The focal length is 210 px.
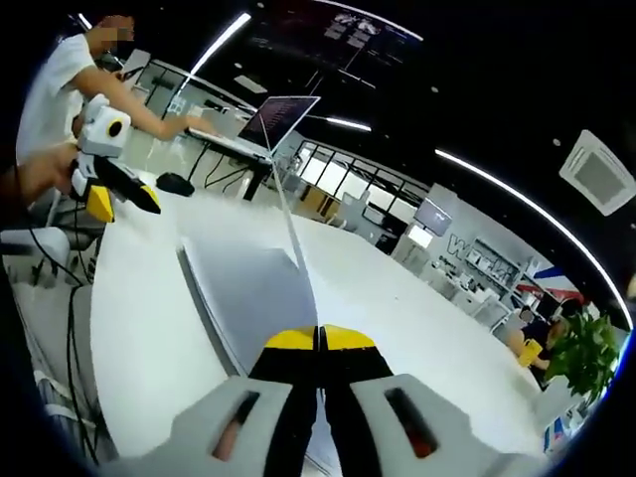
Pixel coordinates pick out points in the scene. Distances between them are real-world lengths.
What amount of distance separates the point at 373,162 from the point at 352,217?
2779mm

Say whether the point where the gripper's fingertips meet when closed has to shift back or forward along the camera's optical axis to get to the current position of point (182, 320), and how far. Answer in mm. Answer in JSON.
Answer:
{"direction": "forward", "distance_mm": 21}

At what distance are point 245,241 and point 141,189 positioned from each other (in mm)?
217

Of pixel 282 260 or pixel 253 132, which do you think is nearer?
pixel 282 260

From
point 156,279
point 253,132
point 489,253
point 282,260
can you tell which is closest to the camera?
point 156,279

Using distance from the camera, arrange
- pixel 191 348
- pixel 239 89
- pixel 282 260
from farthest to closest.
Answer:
pixel 239 89, pixel 282 260, pixel 191 348

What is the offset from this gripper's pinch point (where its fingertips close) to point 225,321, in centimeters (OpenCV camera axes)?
(-9.2, 1.9, 3.0)

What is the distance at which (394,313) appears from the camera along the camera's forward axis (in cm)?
42.3

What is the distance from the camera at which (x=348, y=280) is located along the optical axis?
471mm

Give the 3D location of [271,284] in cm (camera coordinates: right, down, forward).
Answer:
(-6.0, 6.3, 25.9)

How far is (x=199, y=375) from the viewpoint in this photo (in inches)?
4.40

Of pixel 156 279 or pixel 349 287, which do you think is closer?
pixel 156 279

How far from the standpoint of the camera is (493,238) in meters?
3.69

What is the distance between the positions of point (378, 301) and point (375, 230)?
4.42 metres

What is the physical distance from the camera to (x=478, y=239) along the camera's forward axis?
3850mm

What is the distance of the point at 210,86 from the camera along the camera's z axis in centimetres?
426.1

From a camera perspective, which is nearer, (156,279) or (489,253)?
(156,279)

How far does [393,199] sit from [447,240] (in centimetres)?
178.3

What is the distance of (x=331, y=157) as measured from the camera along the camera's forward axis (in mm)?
5380

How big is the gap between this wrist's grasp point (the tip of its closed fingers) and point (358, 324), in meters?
0.20

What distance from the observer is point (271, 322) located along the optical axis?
0.630 ft

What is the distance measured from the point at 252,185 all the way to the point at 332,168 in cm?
500.4

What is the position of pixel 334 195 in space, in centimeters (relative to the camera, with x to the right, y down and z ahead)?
(41.0, -106.5, 547.4)

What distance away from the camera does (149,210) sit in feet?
0.69

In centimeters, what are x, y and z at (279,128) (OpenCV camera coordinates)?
(-11.8, -32.1, 56.5)

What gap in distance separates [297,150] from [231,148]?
17.751ft

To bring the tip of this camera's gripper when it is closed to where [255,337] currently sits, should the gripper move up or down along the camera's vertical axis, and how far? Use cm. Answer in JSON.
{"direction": "down", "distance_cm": 3.4}
